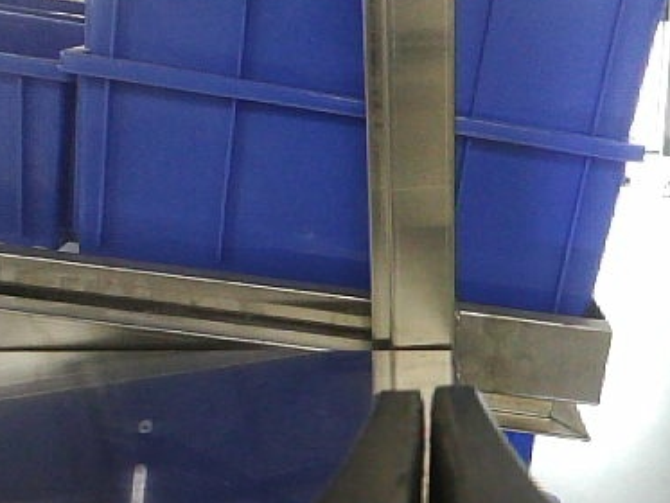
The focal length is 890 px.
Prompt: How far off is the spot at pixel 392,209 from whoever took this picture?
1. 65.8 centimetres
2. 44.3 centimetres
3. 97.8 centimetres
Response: 1

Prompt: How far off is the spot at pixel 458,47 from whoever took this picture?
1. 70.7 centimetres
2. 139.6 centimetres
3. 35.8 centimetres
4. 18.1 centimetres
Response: 1

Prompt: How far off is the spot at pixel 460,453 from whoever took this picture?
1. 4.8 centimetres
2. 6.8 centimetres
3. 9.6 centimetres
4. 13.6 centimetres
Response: 3

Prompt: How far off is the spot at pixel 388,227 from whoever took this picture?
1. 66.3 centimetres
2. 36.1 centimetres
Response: 1

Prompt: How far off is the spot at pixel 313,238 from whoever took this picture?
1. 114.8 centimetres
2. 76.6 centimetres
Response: 2

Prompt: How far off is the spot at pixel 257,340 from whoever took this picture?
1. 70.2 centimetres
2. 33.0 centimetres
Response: 1

